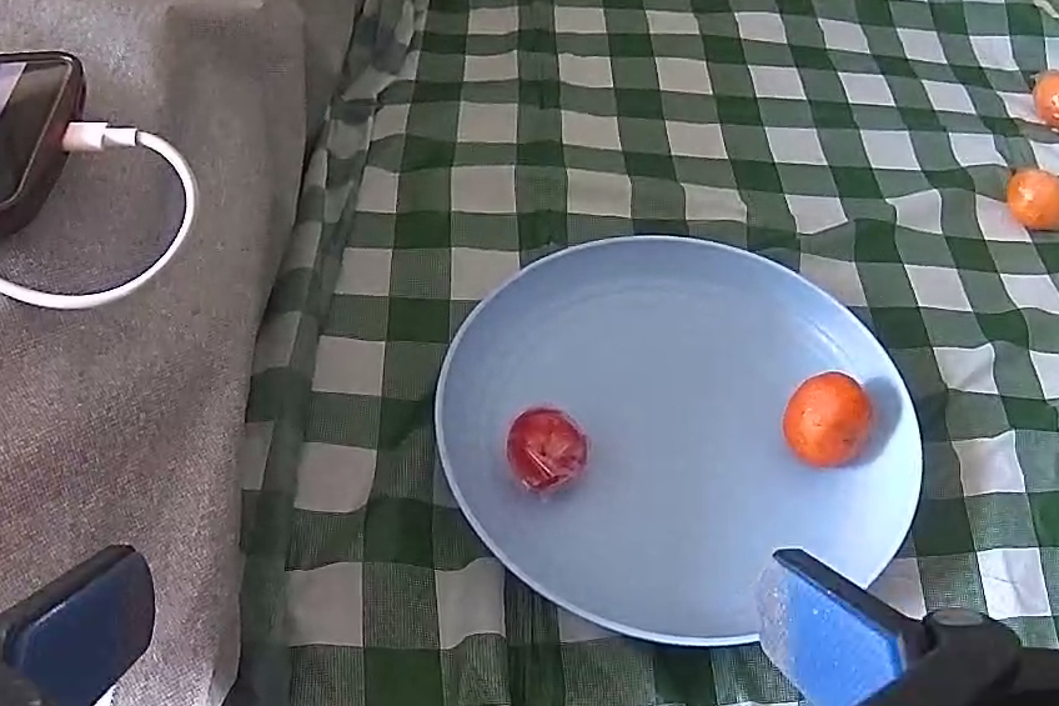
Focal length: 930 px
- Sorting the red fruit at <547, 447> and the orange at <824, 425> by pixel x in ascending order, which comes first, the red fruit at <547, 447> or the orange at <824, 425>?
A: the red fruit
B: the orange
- A
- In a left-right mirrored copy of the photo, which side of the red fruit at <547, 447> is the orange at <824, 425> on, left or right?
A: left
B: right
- A
